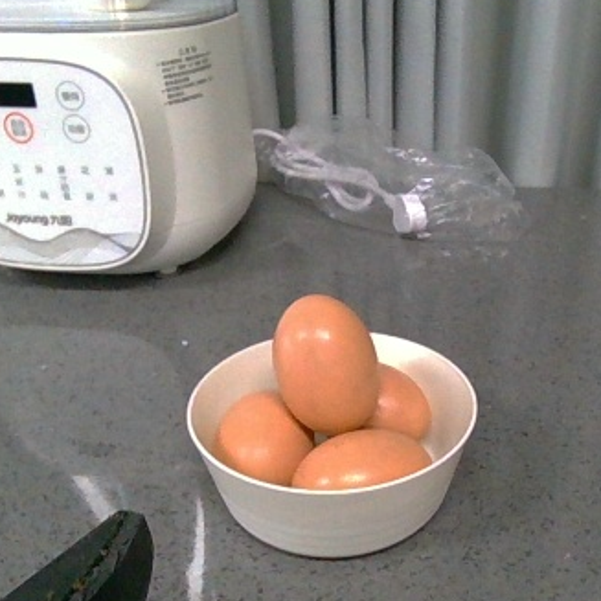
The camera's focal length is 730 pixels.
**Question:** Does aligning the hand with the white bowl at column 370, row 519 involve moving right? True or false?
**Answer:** false

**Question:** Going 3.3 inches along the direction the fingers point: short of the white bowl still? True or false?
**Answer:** true

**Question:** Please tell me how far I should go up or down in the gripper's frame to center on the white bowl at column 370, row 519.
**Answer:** It's 4.5 inches down.

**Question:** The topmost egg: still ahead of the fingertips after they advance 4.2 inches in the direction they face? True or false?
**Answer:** true

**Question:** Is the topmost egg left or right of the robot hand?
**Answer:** Going by the photo, left.

